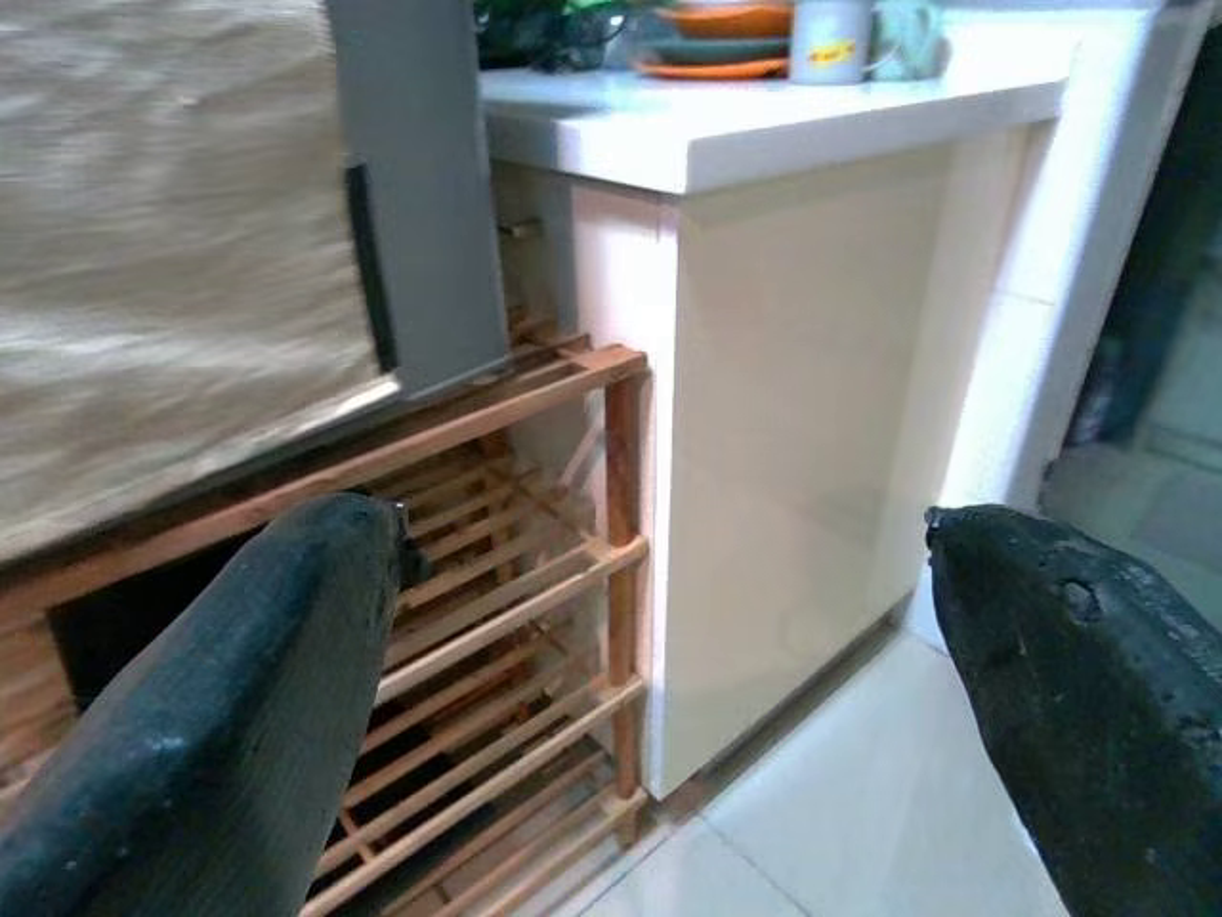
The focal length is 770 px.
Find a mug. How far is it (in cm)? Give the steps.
Pixel: (829, 46)
Edge pixels: (791, 42), (940, 42)
Size in pixels = 940 - 791 = 149 px
Actual size: about 14.2 cm
Distance from the camera = focal length * actual size / size in pixels = 770 * 14.2 / 149 = 73.4 cm
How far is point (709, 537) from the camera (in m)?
0.700
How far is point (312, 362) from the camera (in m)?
0.435
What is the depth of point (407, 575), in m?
0.096
